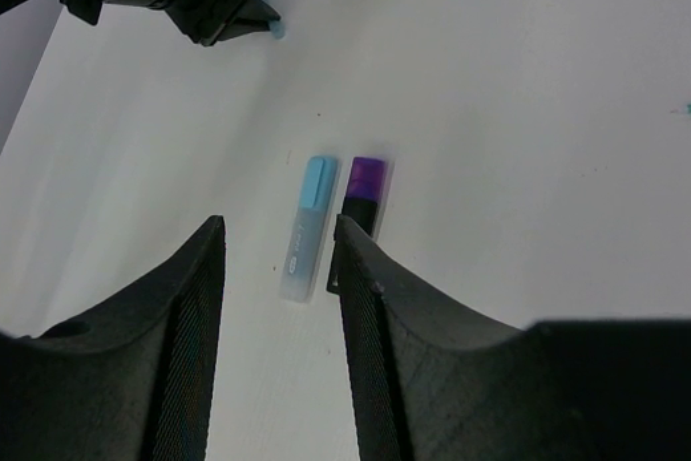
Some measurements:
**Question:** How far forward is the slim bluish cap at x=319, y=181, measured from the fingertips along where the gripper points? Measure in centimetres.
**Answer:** In the pointing direction, the distance still to close between the jaws and the slim bluish cap at x=319, y=181 is 17.3 cm.

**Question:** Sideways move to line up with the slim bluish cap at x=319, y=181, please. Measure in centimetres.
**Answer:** Compared with the fingertips, the slim bluish cap at x=319, y=181 sits off to the side by 3.0 cm right.

